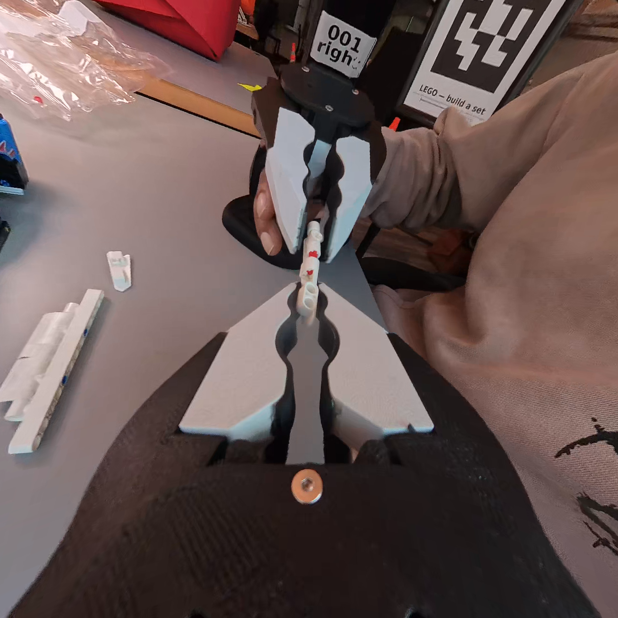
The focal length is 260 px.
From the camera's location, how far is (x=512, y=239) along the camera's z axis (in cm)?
23.3

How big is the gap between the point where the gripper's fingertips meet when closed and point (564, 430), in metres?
0.175

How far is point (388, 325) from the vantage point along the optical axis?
0.308 m

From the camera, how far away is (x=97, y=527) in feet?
0.156

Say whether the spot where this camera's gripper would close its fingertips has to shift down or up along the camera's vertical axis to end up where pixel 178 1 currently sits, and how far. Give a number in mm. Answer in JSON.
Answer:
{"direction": "up", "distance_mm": 703}

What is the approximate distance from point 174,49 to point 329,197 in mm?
845

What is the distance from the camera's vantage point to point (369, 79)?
112.4 centimetres

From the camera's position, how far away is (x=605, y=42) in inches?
131.25

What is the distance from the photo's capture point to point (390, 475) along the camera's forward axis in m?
0.052

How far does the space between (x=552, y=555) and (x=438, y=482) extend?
0.75 inches

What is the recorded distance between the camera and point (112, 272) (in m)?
0.195

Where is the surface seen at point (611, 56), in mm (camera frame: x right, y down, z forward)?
(277, -231, 237)

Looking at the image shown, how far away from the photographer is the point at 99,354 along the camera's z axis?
0.531 feet

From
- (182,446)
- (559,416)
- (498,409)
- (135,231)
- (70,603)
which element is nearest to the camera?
(70,603)

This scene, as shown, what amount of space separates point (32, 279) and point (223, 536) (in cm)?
22.6

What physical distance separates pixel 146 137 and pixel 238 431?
0.460 meters

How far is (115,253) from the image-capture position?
0.208 meters

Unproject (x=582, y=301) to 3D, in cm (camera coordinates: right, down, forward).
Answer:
(18.5, -0.5, 17.5)

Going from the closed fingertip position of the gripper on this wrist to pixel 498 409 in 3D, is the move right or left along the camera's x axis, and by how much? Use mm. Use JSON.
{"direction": "right", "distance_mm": 132}

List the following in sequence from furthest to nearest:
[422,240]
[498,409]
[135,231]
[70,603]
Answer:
[422,240]
[135,231]
[498,409]
[70,603]

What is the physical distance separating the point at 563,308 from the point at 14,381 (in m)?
0.337

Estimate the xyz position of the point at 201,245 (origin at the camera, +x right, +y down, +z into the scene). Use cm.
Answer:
(-10.9, -6.4, 26.1)

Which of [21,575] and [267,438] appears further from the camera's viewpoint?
[21,575]

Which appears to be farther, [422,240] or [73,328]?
[422,240]

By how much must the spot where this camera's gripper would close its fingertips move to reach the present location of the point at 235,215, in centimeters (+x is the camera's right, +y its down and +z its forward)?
(-8.1, -8.9, 13.4)

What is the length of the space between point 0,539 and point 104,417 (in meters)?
0.051
